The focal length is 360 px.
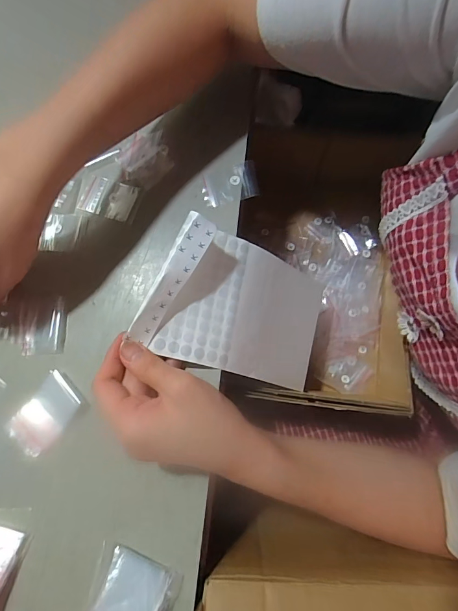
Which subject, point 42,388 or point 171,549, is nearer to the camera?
point 171,549

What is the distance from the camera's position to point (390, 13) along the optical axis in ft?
0.728

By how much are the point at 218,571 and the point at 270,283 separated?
0.853 ft

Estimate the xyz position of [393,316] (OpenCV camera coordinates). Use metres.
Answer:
(0.192, 0.013, 0.426)

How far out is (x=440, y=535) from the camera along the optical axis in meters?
0.312

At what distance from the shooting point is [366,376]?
1.482 feet

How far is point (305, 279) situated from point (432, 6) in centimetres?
23.8

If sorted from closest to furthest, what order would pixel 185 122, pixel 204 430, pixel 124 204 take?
pixel 204 430 → pixel 124 204 → pixel 185 122

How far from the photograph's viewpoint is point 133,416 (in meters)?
0.251

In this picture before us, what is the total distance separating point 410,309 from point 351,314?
0.136 m

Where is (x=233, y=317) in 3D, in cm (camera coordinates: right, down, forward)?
(0.4, 1.1, 33.5)

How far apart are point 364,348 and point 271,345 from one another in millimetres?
157

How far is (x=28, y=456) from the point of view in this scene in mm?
312

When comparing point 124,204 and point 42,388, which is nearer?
point 42,388

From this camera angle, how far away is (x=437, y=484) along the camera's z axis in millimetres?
331

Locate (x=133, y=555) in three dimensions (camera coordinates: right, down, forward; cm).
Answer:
(-7.5, 19.6, 28.5)

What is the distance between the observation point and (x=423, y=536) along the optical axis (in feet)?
1.027

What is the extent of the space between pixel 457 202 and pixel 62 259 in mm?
344

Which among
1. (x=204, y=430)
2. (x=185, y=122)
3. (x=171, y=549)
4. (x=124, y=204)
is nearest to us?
(x=204, y=430)

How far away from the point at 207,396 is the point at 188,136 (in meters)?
0.320

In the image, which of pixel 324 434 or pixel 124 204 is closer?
pixel 124 204

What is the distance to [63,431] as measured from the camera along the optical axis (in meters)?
0.312

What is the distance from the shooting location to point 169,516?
294mm
